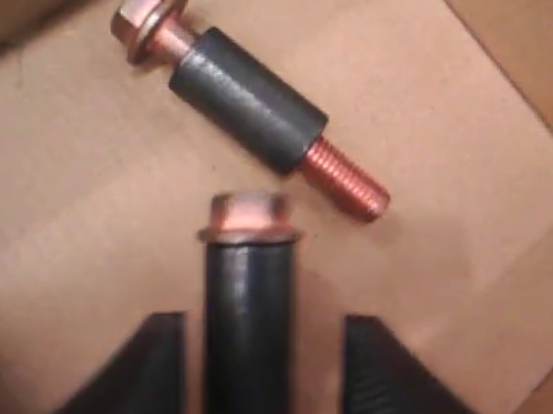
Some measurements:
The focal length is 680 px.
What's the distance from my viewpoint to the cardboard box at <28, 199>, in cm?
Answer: about 13.9 centimeters
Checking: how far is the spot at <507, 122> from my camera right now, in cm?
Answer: about 17.1 centimeters
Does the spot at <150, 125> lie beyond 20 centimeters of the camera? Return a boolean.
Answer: false
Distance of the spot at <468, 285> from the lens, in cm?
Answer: about 16.2 centimeters
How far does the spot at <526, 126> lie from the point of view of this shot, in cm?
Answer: about 17.2 centimeters
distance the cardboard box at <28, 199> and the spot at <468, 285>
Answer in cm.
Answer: about 10.1 centimeters
